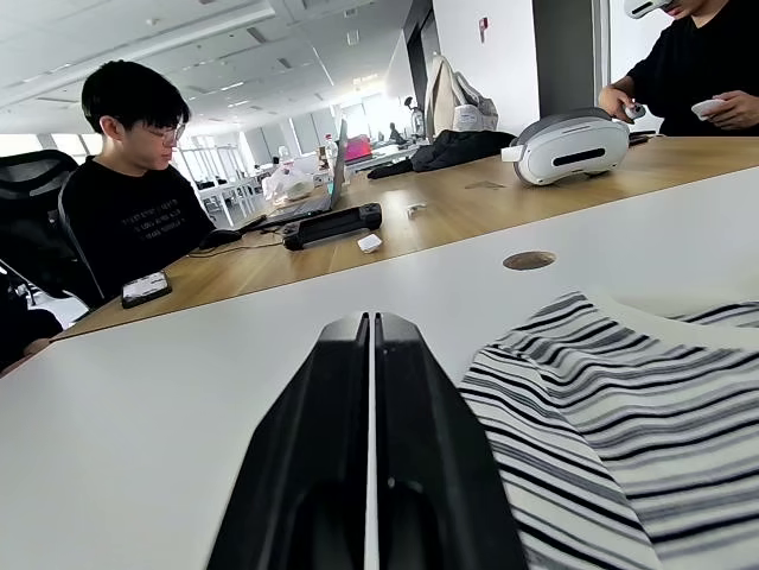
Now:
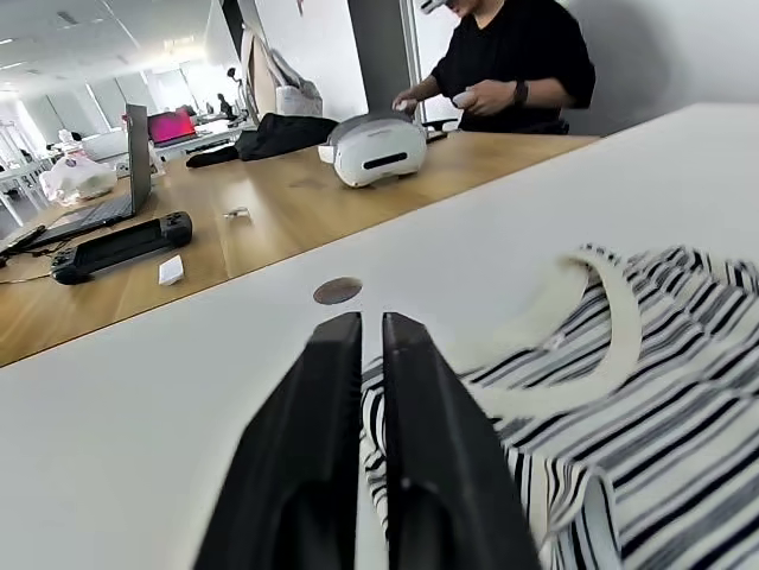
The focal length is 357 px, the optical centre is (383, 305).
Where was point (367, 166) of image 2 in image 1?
[557, 163]
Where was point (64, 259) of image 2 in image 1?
[291, 230]
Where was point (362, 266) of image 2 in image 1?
[555, 243]
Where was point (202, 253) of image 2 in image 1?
[391, 234]
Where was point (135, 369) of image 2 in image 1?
[354, 302]
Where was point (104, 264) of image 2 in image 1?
[315, 237]
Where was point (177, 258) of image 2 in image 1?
[372, 235]
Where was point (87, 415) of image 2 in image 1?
[322, 325]
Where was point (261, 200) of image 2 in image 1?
[437, 200]
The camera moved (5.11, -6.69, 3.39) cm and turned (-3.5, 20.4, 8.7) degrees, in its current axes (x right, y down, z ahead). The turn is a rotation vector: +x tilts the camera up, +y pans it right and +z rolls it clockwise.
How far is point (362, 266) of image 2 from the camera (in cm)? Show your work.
In image 1: (555, 243)
Lens distortion: small
With the camera's turn undone = (555, 243) rotated by (3.5, -20.4, -8.7) degrees = (406, 213)
Parallax in y = 213 - 266 = -53 px
Pixels from centre = 213 - 305 = -92 px
Depth = (focal length × move down - pixels from centre × move ahead) / parallax = (357 × (-6.69) - (-92) × 3.39) / (-53) = (-2388.33 - (-311.88)) / (-53) = -2076.45 / (-53) = 39.2 cm
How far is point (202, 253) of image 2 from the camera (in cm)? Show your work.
In image 1: (391, 234)
Lens distortion: small
With the camera's turn undone = (391, 234) rotated by (3.5, -20.4, -8.7) degrees = (245, 215)
Parallax in x = 245 - 202 = 43 px
Pixels from centre = 245 - 383 = -138 px
Depth = (focal length × move right - pixels from centre × move ahead) / parallax = (357 × 5.11 - (-138) × 3.39) / 43 = (1824.27 - (-467.82)) / 43 = 2292.09 / 43 = 53.3 cm
